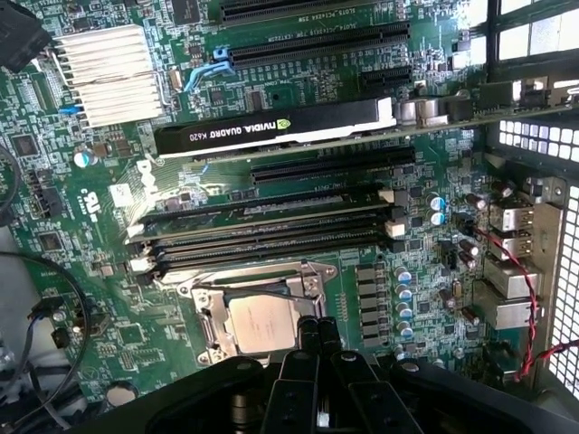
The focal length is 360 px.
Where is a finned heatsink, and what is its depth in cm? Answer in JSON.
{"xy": [109, 71], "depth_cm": 17.8}
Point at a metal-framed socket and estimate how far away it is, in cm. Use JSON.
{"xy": [206, 312], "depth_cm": 23.5}
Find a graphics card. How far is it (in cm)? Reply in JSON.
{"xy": [271, 131], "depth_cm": 12.8}
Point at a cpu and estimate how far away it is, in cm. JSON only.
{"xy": [258, 323], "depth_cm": 23.1}
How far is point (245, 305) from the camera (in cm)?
22.7
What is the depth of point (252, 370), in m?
0.10
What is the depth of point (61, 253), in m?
0.22
